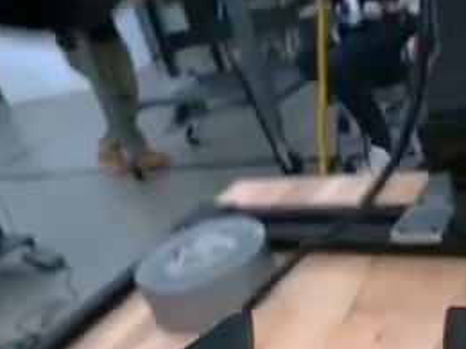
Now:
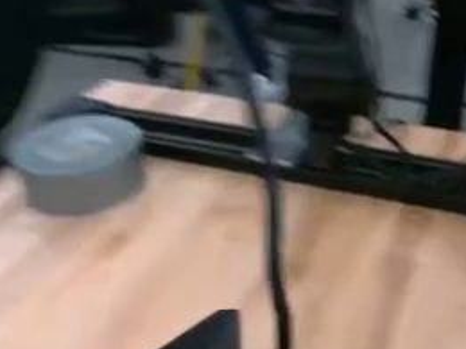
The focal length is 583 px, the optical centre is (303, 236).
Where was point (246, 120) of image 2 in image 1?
[384, 196]
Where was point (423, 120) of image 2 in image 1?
out of view
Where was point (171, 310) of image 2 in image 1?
out of view
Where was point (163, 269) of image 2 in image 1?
out of view
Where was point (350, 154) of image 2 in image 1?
out of view
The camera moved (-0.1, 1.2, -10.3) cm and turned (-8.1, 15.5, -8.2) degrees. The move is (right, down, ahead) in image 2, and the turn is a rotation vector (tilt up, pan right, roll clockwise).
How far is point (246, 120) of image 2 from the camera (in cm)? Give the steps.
Match in image 1: (384, 196)
Lens distortion: small
Without the rotation = (384, 196) rotated by (8.1, -15.5, 8.2) degrees = (237, 113)
Disparity in x = 237 - 246 = -9 px, too small to triangulate
Depth: about 75.9 cm
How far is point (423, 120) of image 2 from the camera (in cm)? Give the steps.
Match in image 1: out of view, so can't triangulate
Depth: about 102.0 cm
